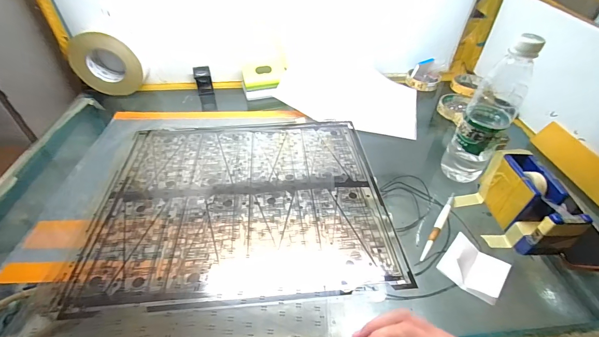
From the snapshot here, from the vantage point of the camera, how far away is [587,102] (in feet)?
1.656

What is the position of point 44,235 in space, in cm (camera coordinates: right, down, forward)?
(-35.1, 9.2, 40.0)

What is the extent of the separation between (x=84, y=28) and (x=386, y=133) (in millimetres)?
696

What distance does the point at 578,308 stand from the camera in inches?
20.12

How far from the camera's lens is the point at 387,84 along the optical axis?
74.1 cm

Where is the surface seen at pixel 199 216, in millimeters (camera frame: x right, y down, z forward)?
(-147, 71, 429)

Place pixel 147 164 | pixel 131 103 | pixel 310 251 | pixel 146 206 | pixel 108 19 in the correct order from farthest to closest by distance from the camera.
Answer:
pixel 131 103
pixel 108 19
pixel 147 164
pixel 146 206
pixel 310 251

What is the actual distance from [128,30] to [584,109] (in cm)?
91.8

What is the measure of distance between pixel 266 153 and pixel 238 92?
31.7cm

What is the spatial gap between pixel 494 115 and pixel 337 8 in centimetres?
56.3

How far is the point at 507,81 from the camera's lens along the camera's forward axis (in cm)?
39.7

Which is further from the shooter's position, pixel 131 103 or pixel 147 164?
pixel 131 103

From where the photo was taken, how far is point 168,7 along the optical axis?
72.4 cm

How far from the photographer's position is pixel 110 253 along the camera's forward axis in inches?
15.06

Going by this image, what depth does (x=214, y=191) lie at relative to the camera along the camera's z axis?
1.534 ft

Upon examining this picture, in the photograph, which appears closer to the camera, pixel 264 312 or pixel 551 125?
pixel 264 312

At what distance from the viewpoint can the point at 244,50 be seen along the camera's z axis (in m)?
0.796

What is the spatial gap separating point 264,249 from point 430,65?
25.40 inches

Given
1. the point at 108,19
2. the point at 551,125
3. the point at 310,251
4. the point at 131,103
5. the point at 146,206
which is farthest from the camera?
the point at 131,103

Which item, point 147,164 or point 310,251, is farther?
point 147,164

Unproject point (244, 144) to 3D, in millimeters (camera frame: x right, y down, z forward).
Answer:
(-106, -45, 560)

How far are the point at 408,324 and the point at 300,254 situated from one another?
167 mm

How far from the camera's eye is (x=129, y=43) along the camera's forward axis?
65.8 cm
